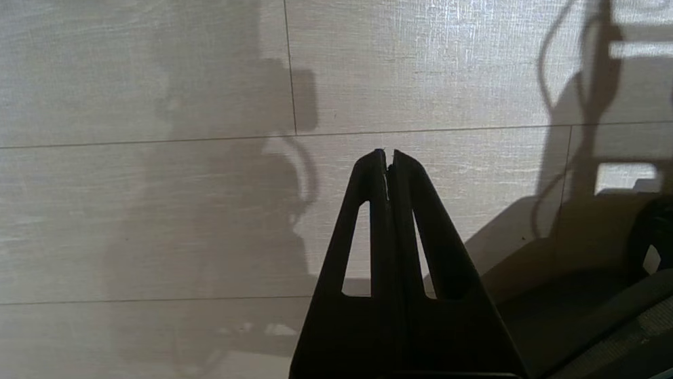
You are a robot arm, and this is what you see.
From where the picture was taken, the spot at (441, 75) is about 0.43 m away.
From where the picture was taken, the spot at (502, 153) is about 0.46 m away.
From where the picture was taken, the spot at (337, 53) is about 0.43 m away.
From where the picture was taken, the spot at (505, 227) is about 0.49 m away.
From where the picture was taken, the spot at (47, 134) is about 0.47 m away.
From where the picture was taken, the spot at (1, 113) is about 0.47 m away.
